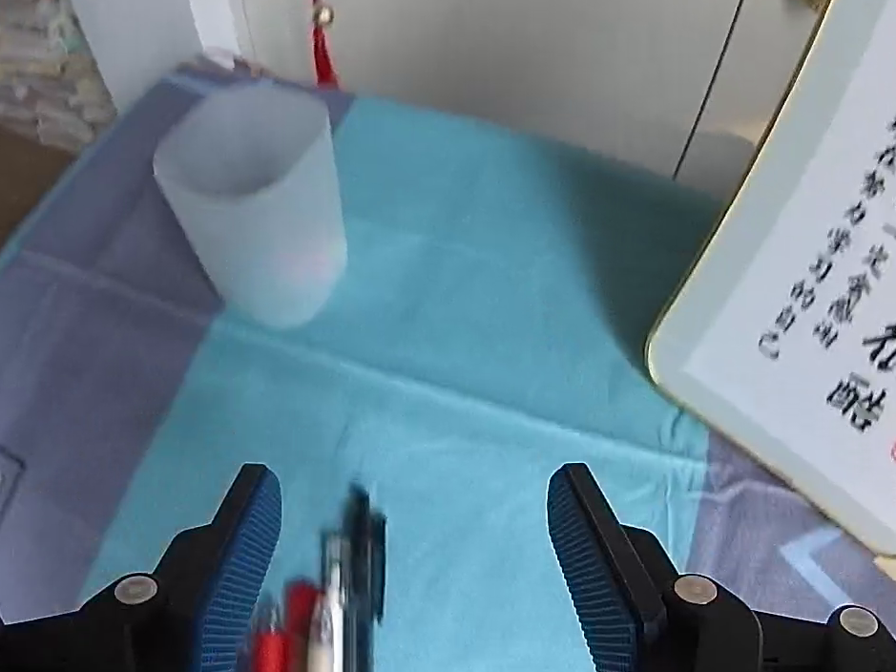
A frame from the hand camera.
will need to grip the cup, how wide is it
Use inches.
2.8 inches
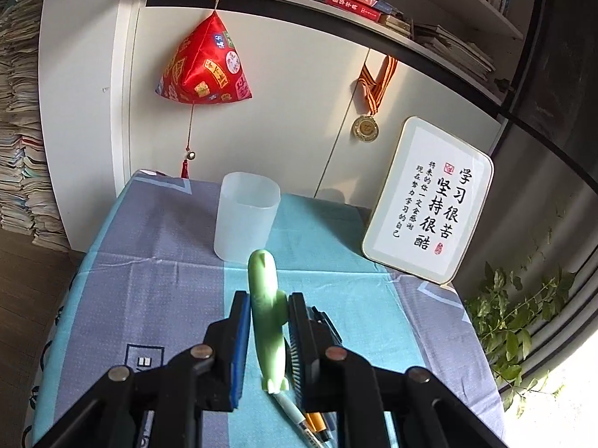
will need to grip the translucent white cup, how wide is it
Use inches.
2.5 inches
